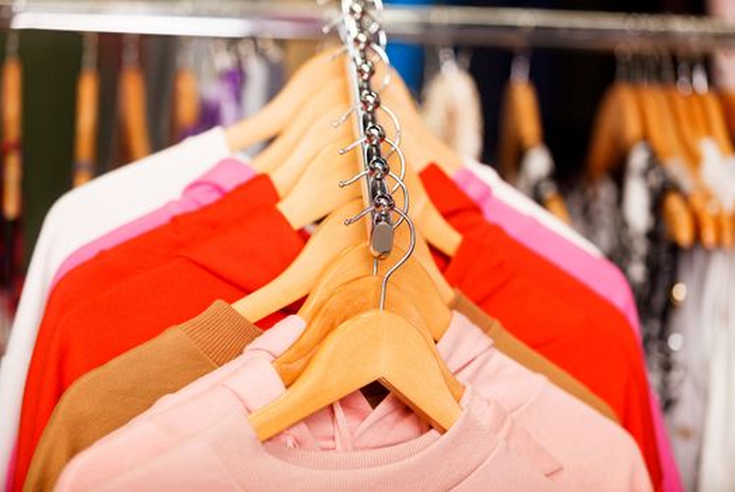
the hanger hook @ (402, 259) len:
9 cm
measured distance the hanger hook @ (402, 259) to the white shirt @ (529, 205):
39 cm
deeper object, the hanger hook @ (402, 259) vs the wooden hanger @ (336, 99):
the wooden hanger
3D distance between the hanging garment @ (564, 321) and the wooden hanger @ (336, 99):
35 cm
